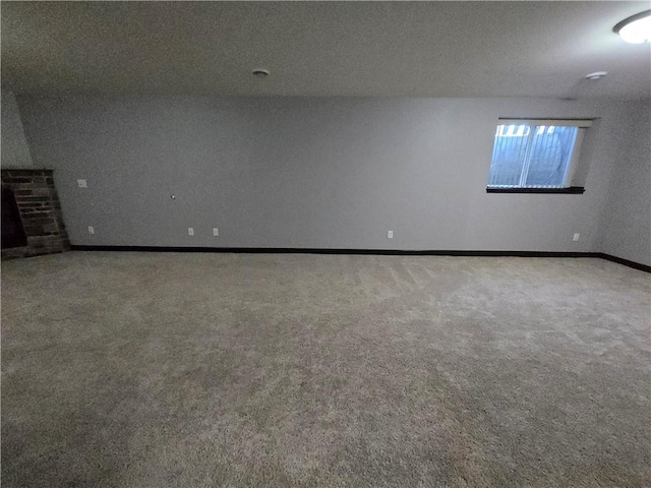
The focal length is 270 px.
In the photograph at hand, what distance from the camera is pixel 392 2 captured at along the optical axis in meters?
1.51

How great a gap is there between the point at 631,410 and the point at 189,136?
4.85 m

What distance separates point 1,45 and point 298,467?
3.62 metres

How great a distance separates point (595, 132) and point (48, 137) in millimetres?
7444

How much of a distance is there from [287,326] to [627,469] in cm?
198

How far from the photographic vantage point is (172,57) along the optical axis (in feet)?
7.58

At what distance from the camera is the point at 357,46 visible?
204cm

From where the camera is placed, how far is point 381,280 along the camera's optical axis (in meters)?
3.24

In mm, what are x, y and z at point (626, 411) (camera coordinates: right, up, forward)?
(1647, -917, 1505)

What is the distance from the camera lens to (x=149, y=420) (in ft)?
4.68

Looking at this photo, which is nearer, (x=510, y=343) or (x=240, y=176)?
(x=510, y=343)

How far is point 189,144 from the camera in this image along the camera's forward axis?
12.5 ft

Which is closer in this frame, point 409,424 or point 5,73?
point 409,424

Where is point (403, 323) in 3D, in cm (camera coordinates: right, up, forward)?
(66, -68, 234)

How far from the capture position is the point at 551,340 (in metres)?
2.14

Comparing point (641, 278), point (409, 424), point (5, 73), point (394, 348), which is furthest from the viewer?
point (641, 278)

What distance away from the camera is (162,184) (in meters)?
3.95

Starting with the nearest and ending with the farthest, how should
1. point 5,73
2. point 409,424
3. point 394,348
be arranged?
point 409,424, point 394,348, point 5,73

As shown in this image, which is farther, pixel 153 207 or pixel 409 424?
pixel 153 207

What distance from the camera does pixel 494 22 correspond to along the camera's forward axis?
1697mm

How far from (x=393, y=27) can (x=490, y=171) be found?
9.58ft

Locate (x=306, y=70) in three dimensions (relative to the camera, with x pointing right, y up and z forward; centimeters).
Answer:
(-18, 162, 257)

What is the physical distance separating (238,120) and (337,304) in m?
2.81
